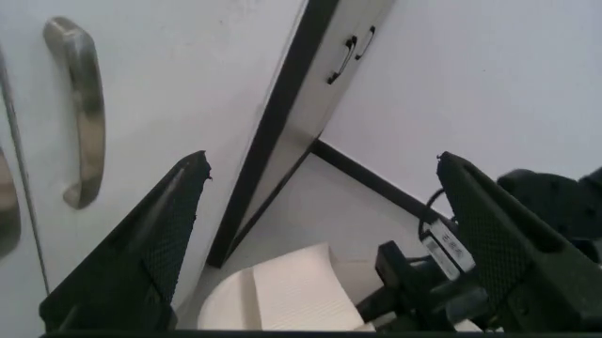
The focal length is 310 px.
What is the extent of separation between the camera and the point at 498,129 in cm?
91.4

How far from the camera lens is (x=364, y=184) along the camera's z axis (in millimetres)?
1153

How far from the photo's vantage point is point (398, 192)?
3.669 ft

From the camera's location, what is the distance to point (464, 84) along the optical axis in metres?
0.89

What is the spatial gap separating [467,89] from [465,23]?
0.18 meters

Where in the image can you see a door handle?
(81, 122)

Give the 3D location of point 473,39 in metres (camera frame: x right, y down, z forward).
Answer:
(0.483, -0.367, 0.822)

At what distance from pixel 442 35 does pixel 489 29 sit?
0.377ft

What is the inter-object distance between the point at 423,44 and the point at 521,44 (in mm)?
244

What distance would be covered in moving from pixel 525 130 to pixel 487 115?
11.5 centimetres

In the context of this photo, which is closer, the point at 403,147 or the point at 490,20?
the point at 490,20

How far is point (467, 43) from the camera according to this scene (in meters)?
0.83

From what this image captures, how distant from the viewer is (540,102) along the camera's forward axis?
0.84 m

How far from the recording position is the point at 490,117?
0.91m

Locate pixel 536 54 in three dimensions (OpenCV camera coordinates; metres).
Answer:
(0.634, -0.315, 0.791)

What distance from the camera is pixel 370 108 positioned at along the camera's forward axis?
996 millimetres
